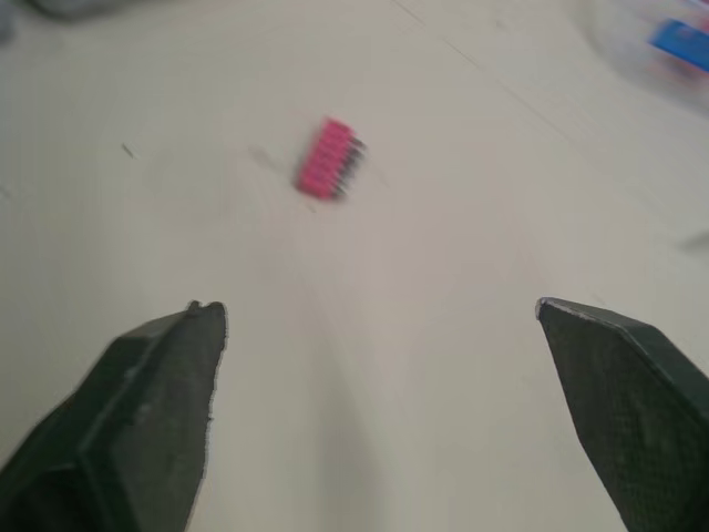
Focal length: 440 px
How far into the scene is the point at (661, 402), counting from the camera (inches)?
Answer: Close to 2.4 in.
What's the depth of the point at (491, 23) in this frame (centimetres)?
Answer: Close to 33.2 cm.
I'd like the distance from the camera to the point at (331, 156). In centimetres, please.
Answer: It's 20.6 cm away.
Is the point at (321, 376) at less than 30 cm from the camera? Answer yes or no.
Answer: Yes
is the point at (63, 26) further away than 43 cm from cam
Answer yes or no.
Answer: No
